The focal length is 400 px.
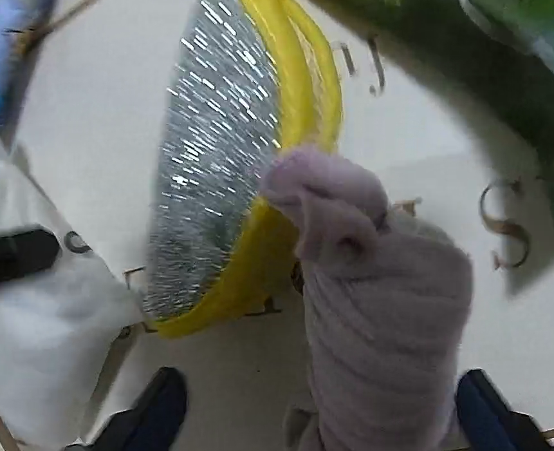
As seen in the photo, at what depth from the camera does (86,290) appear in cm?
12.3

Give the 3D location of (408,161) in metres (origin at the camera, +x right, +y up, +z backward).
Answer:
(0.032, 0.016, -0.093)

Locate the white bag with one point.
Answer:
(27, 338)

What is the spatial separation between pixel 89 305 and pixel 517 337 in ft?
0.436

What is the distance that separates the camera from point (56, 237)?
128 millimetres

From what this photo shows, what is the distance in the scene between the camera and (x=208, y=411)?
0.393 feet

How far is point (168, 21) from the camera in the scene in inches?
4.05

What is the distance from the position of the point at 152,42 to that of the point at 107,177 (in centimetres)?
4.3

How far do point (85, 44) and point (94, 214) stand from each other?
57 mm

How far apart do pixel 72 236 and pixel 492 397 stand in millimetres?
141

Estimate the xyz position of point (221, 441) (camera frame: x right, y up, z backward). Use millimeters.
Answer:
(-21, -72, -120)

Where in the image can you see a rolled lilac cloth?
[374,325]

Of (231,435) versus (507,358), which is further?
(231,435)

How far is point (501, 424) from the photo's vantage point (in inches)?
2.75

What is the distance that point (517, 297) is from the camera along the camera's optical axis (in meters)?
0.088

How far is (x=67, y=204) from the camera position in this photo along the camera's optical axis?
0.125m

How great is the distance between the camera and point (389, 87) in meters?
0.092

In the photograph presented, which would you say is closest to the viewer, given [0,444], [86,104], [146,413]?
[146,413]

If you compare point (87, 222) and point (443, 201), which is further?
point (87, 222)

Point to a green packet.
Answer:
(535,60)
